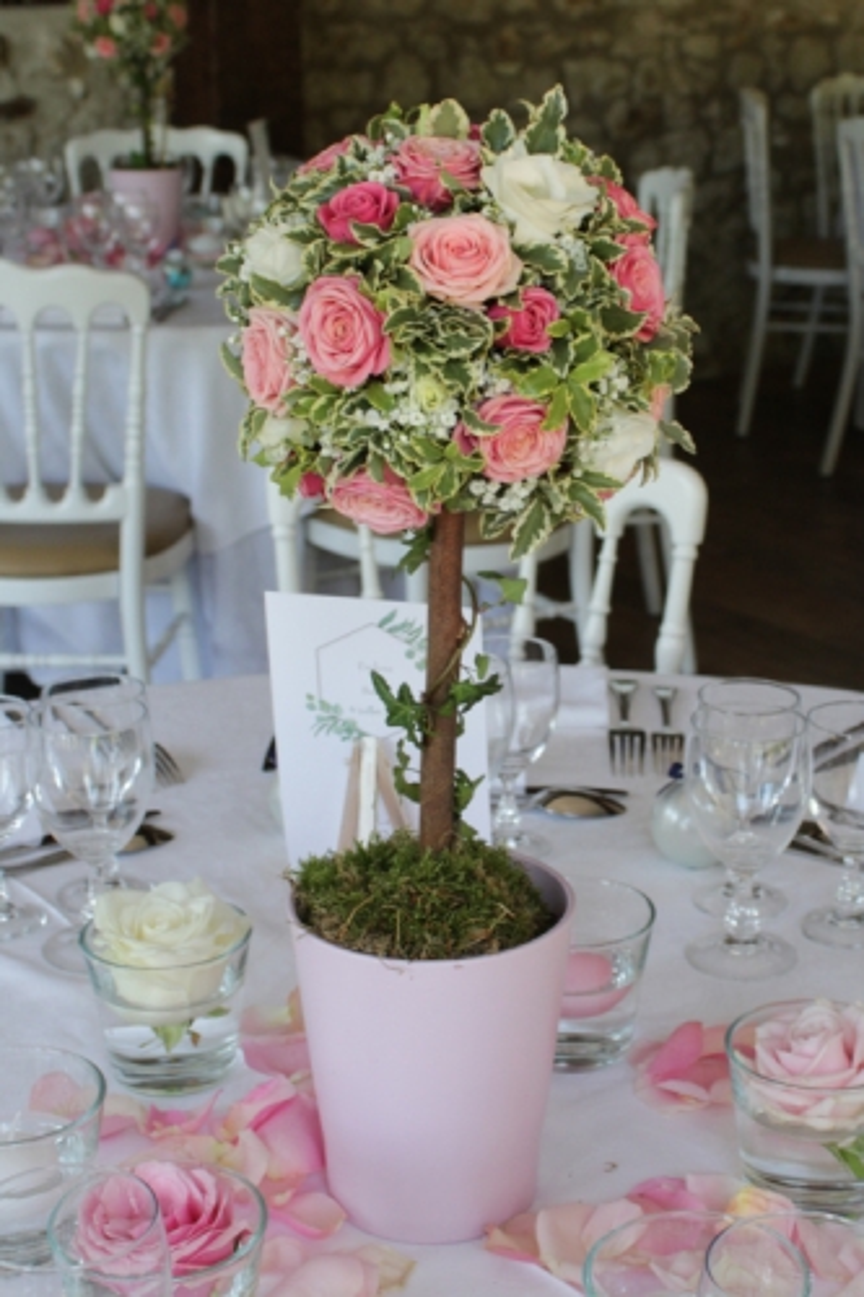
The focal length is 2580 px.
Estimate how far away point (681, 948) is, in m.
1.521
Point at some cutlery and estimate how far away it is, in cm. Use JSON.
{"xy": [626, 732], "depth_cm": 184.6}
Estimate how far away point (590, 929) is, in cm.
138.5
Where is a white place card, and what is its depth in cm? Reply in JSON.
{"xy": [348, 712], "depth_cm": 145.3}
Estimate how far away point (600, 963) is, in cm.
135.9
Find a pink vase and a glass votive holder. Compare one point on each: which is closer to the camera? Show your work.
Pink vase: at (434, 1077), depth ≈ 120.7 cm
Glass votive holder: at (603, 974), depth ≈ 136.0 cm
Comparison: 120.7 < 136.0
Closer: pink vase
